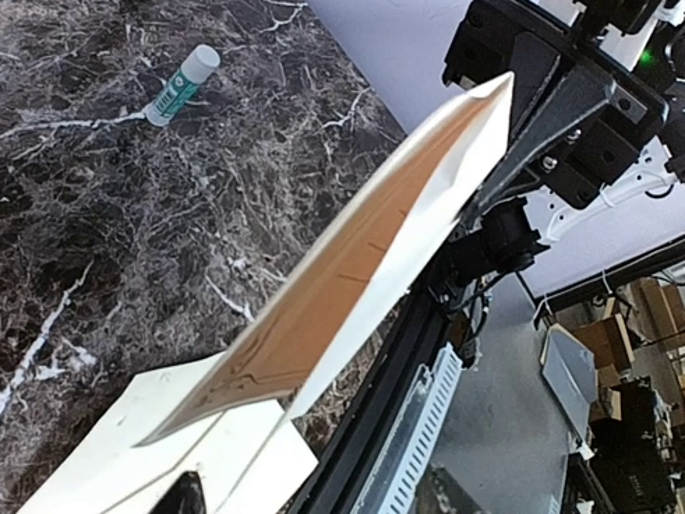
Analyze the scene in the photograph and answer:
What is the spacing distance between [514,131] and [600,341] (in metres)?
3.844

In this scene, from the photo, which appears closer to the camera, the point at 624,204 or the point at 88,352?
the point at 88,352

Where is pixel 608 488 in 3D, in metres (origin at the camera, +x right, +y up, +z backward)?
(2.088, -1.785, -3.040)

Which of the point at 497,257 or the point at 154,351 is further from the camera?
the point at 497,257

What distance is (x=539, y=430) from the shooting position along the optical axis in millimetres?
722

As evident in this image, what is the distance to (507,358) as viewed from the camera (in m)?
0.721

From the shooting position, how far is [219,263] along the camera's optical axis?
0.392 meters

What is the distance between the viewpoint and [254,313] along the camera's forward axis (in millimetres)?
403

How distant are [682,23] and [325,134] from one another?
0.434m

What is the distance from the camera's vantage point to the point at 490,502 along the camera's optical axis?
1.800 feet

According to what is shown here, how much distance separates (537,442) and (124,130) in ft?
2.406

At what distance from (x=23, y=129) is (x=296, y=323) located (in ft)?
1.054

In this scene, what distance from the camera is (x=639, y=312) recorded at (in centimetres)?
378.9

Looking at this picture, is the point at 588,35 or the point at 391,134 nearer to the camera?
the point at 588,35

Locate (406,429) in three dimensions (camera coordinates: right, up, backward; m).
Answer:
(0.069, -0.181, -0.481)

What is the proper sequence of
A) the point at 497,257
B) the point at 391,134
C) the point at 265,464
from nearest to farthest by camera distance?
the point at 265,464 < the point at 497,257 < the point at 391,134

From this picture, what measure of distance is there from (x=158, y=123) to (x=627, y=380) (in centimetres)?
397.4

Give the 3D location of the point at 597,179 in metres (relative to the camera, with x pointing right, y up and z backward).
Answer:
(0.122, 0.035, -0.205)

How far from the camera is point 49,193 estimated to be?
29.6 cm

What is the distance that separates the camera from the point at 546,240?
1.838ft

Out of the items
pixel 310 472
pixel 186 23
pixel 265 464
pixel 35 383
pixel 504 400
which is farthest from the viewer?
pixel 504 400

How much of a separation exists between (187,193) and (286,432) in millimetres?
217

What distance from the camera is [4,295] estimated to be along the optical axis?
0.250 meters
